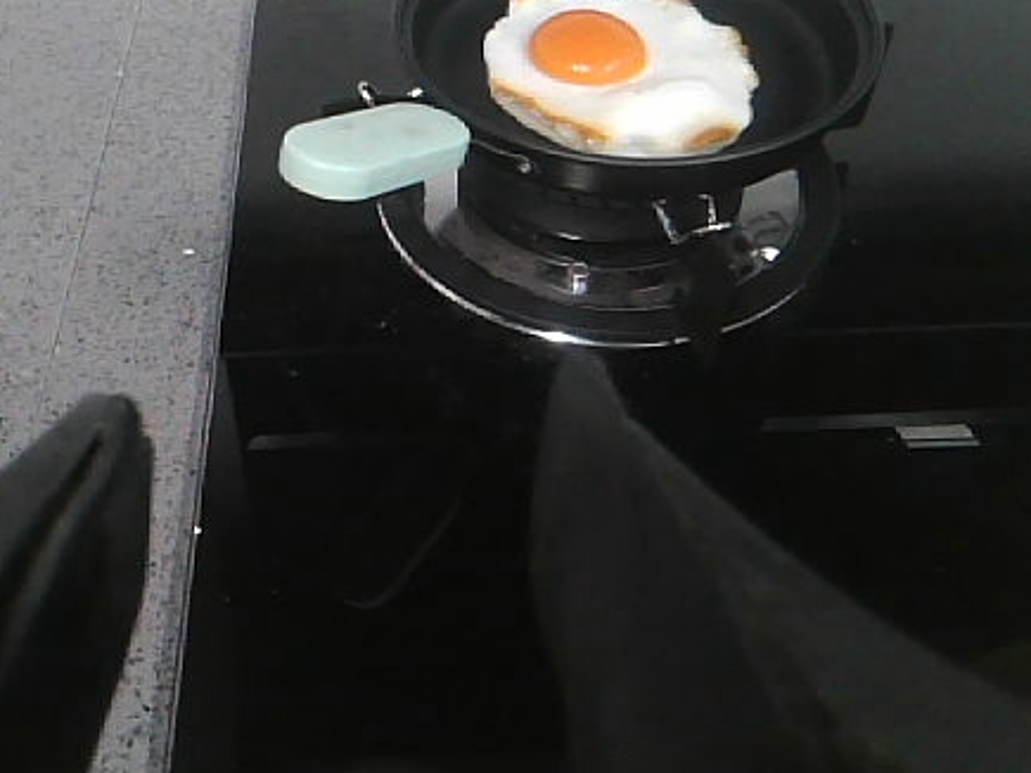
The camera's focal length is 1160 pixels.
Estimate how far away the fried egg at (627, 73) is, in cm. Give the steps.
Actual size ≈ 9.2 cm
Edges: (485, 57), (755, 88)
Apparent size = √((755 - 485)² + (88 - 57)²) = 272 px
Distance = focal length × actual size / apparent size = 1160 × 9.2 / 272 = 39.2 cm
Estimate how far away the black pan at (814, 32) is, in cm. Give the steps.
Actual size ≈ 15.6 cm
Edges: (399, 48), (882, 48)
Apparent size = 882 - 399 = 483 px
Distance = focal length × actual size / apparent size = 1160 × 15.6 / 483 = 37.5 cm
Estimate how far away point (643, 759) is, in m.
0.094
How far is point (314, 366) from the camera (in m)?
0.401
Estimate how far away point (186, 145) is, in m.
0.499
